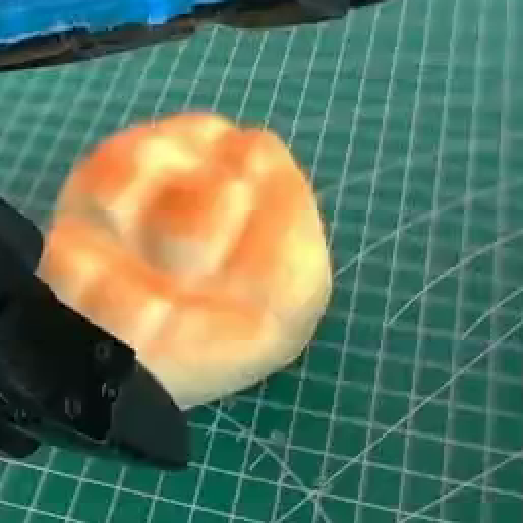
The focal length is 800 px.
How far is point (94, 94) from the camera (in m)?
0.278
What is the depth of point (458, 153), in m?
0.249
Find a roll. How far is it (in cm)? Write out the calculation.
Pixel: (190, 253)
Endpoints: (93, 149), (308, 342)
Size in pixels = √((308 − 93)² + (342 − 149)²) = 289 px
Real size ≈ 7.3 cm
Distance = focal length × real size / size in pixels = 800 × 7.3 / 289 = 20.2 cm
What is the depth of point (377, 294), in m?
0.220
